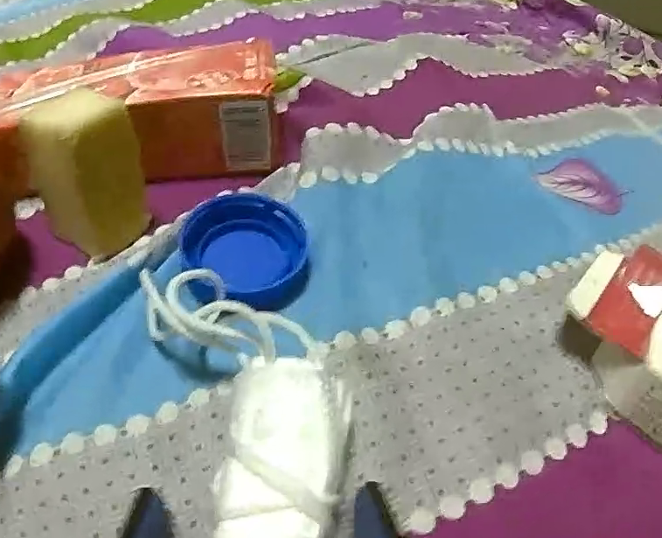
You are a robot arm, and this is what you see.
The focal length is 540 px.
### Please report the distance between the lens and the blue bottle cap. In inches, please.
6.6

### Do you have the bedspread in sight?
Yep

